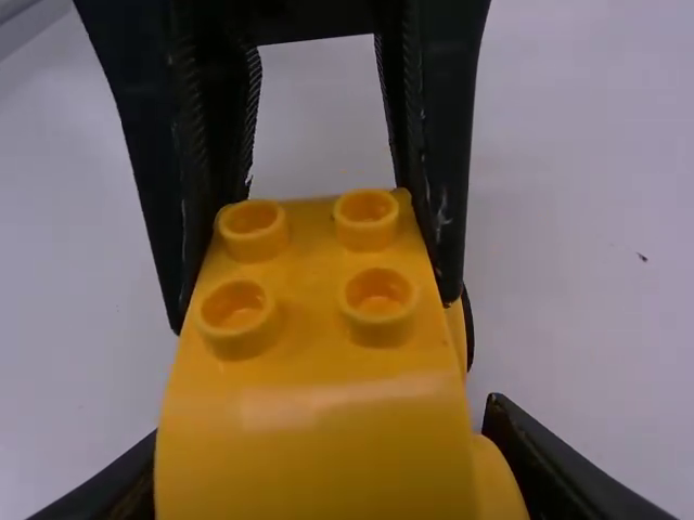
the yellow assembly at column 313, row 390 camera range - 5.5 centimeters
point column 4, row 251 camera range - 15.4 centimeters
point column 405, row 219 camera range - 7.5 centimeters
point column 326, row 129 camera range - 20.1 centimeters
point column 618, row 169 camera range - 16.6 centimeters
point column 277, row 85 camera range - 23.7 centimeters
